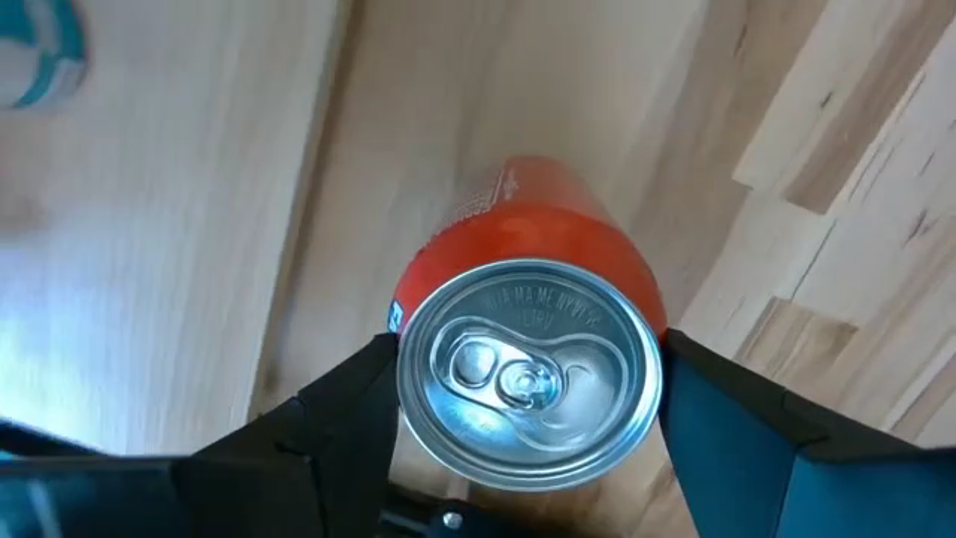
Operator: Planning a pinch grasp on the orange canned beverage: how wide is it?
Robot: Around 0.059 metres across.
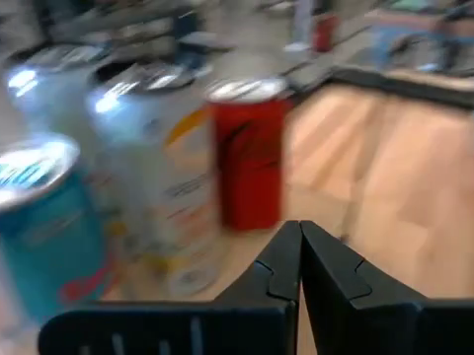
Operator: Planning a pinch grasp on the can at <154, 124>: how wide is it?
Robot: Around 0.049 metres across.
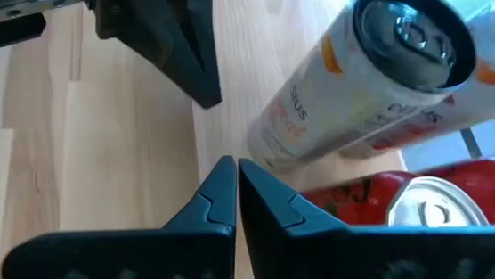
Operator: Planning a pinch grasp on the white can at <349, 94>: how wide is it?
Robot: Around 0.056 metres across.
